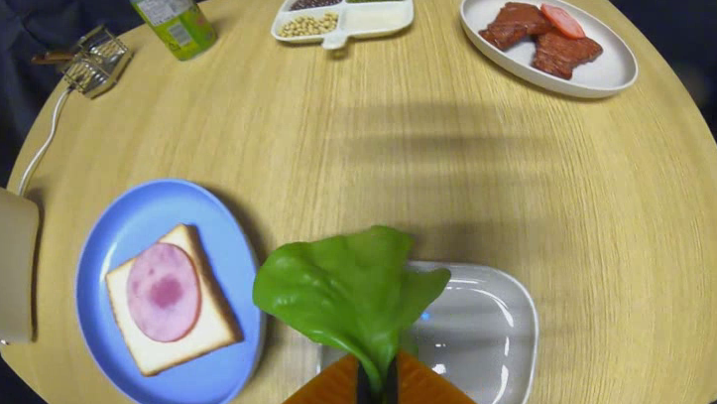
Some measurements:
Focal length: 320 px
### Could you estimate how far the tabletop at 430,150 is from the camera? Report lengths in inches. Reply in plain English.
The distance from the camera to the tabletop at 430,150 comes out to 9.4 inches.

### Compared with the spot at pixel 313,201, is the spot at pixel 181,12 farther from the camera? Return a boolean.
True

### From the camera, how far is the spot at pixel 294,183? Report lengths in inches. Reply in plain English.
From where the picture was taken, the spot at pixel 294,183 is about 9.6 inches away.

